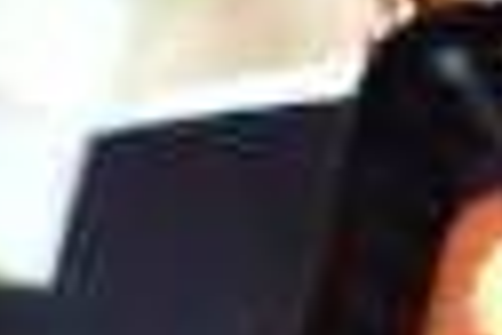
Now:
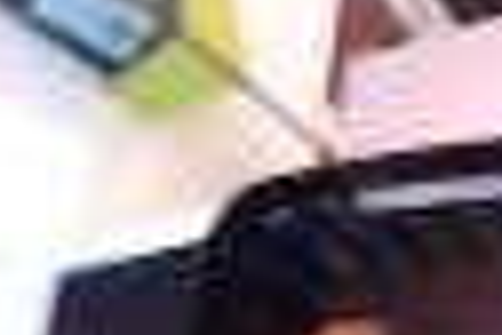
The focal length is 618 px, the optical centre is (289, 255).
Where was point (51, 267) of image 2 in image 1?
[84, 125]
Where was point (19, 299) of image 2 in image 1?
[50, 157]
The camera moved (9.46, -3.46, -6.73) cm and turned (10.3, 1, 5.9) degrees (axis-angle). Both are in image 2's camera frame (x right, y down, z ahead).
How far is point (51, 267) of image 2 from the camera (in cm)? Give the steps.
Match in image 1: (84, 125)
Lens distortion: too large to triangulate
Depth ≈ 211.4 cm
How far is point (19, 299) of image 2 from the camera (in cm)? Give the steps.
Match in image 1: (50, 157)
Lens distortion: too large to triangulate
Depth ≈ 202.1 cm
